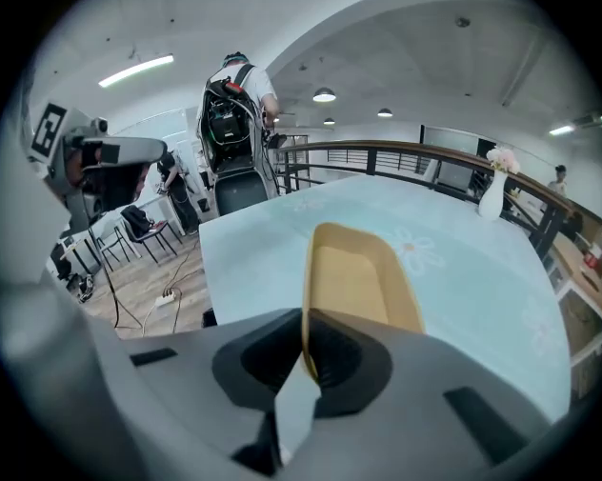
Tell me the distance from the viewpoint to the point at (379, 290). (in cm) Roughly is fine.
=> 16 cm
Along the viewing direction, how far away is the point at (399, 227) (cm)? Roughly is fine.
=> 33 cm
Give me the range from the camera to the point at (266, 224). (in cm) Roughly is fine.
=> 40 cm
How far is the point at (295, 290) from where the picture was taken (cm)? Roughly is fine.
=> 21 cm
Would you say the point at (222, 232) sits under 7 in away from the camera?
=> no
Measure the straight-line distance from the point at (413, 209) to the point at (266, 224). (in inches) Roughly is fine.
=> 19 in
